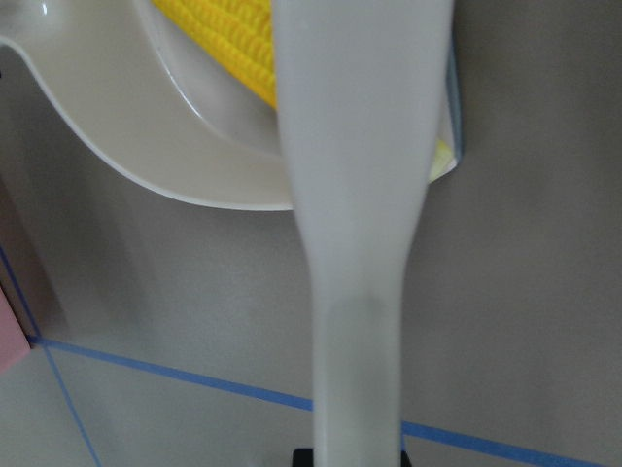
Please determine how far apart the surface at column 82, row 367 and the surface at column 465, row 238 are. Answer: 415 mm.
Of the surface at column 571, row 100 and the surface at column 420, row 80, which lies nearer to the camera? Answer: The surface at column 420, row 80.
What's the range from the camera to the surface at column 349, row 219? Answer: 108 mm.
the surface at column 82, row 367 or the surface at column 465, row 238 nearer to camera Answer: The surface at column 465, row 238.
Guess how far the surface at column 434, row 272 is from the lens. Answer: 220 mm.
